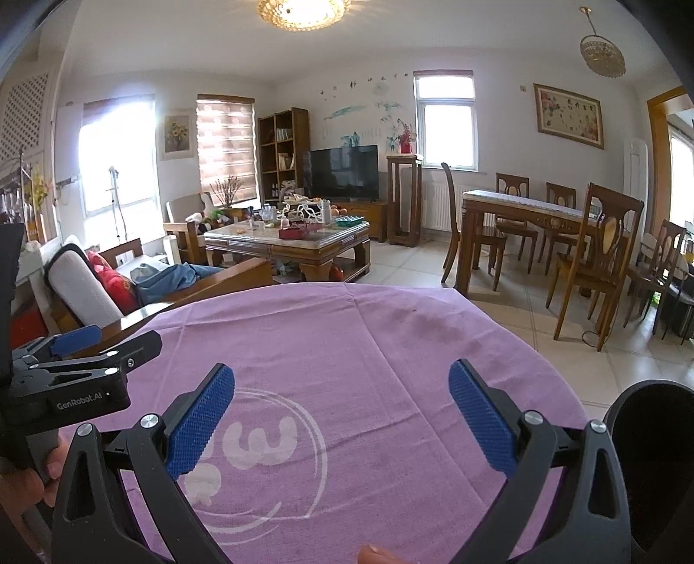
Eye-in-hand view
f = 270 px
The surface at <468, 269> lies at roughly 1782mm from the camera.
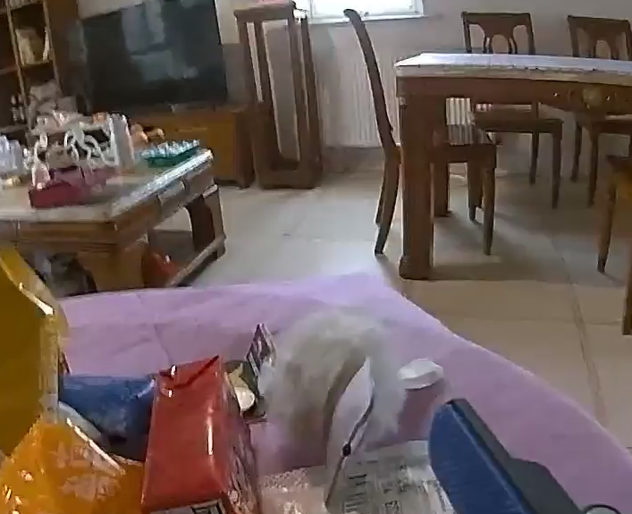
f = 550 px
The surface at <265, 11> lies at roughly 2872mm from the camera.
